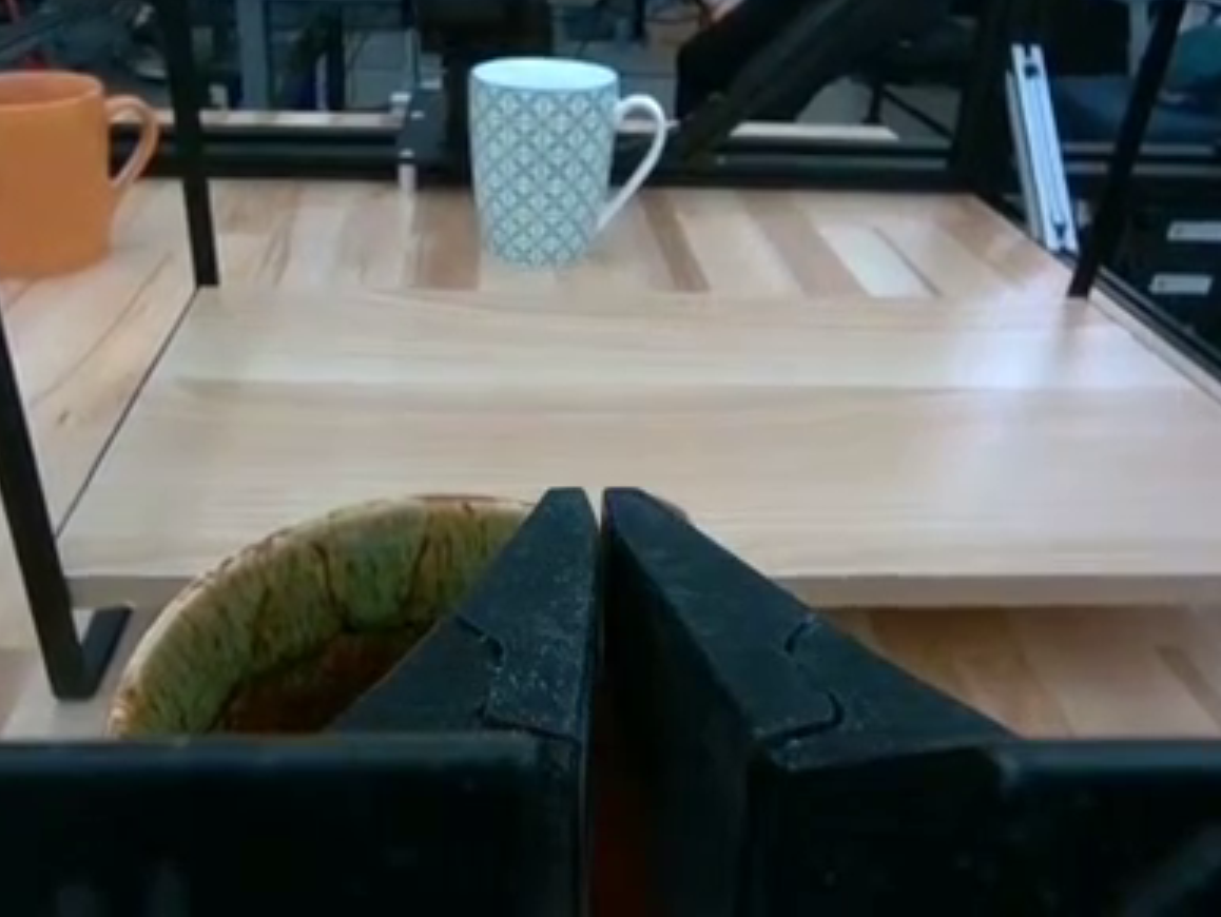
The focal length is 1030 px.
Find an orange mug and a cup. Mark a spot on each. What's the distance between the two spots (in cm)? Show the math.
Orange mug: at (33, 115), depth ≈ 52.1 cm
Cup: at (545, 109), depth ≈ 52.4 cm
Offset in the image plane ≈ 26.2 cm
Depth offset = 52.4 - 52.1 = 0.3 cm
Total distance = sqrt(offset in the image plane^2 + depth offset^2) = sqrt(26.2^2 + 0.3^2) = 26.2 cm
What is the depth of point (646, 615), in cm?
8.3
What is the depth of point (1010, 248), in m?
0.618
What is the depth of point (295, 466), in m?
0.334
